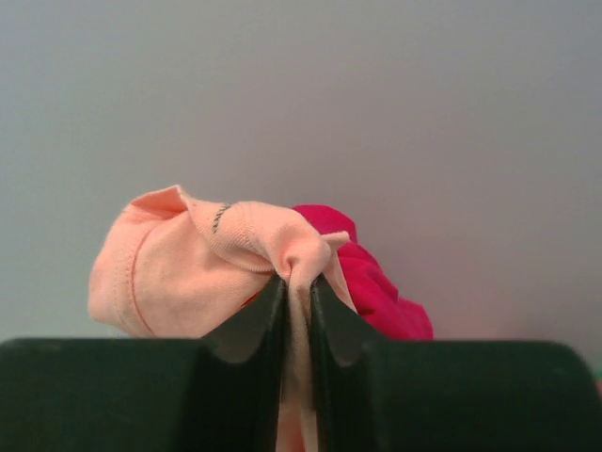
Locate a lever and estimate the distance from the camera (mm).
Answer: I can't spot any lever.
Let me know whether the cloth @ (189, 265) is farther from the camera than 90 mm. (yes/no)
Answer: Yes.
